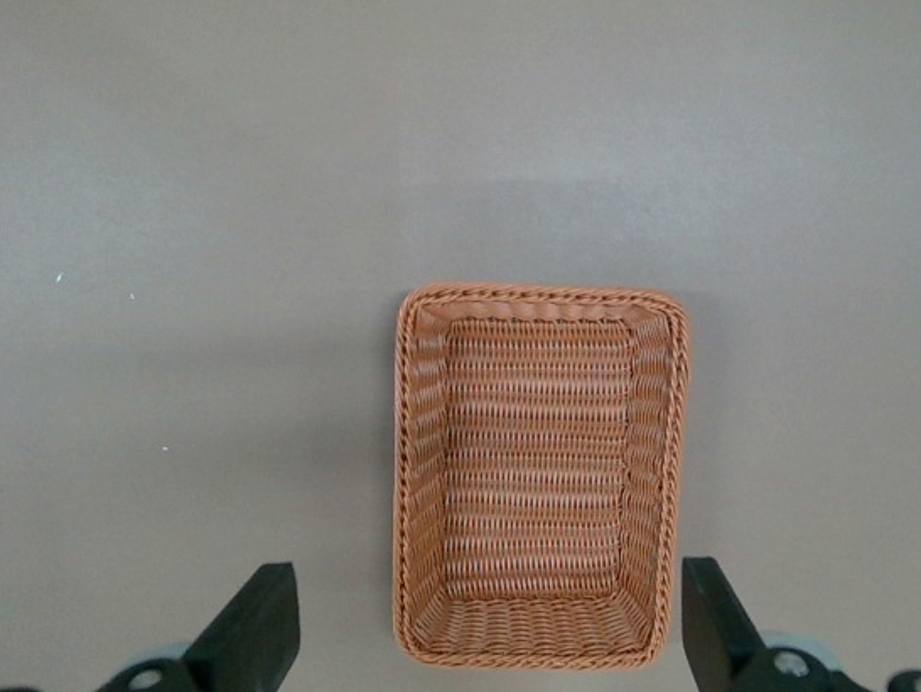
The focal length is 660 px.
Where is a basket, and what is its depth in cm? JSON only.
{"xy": [538, 397], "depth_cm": 60.4}
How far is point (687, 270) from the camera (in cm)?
59.5
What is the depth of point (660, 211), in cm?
58.8
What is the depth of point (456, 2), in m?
0.561
